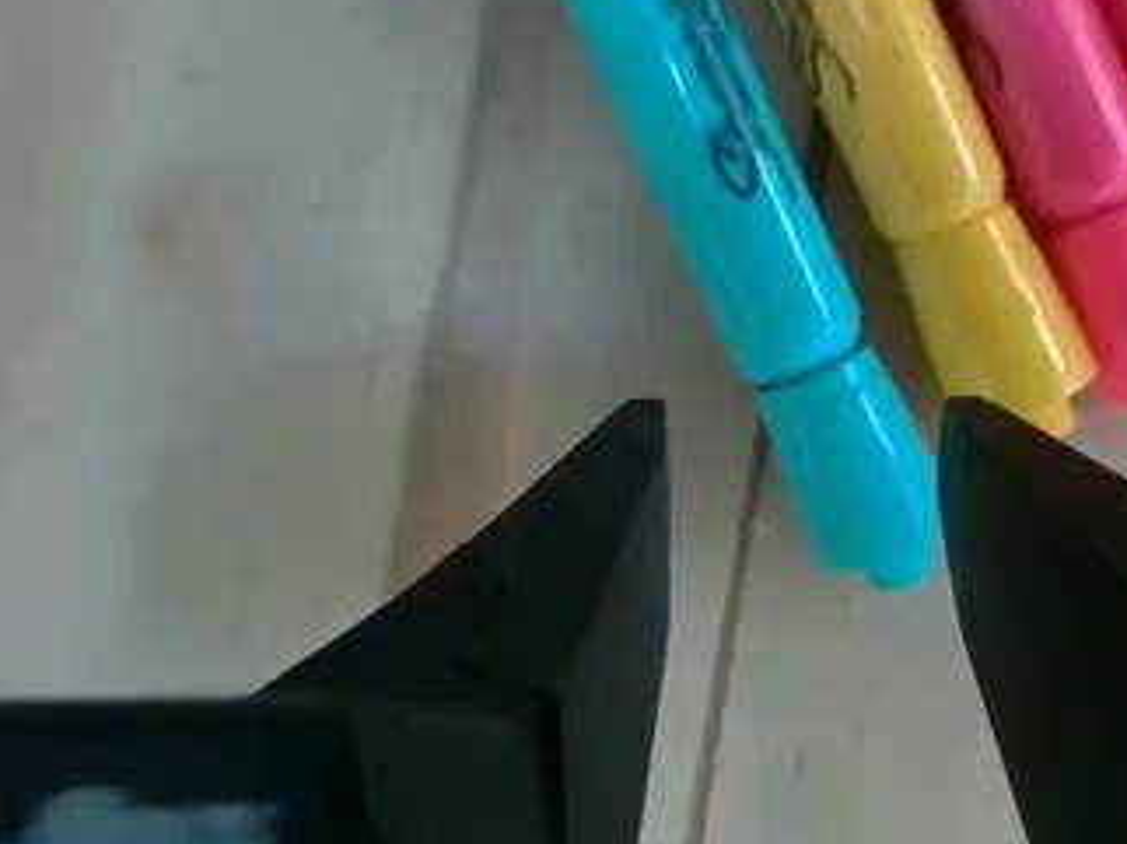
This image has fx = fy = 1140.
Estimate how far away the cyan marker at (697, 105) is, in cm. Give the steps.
Physical size ≈ 1.7 cm
Edge pixels: (627, 137), (761, 77)
Size in pixels = sqrt((761 - 627)^2 + (137 - 77)^2) = 147 px
Depth = focal length * physical size / size in pixels = 1140 * 1.7 / 147 = 13.2 cm
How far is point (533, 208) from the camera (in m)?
0.143
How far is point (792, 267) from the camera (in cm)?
12.9
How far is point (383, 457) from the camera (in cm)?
14.2
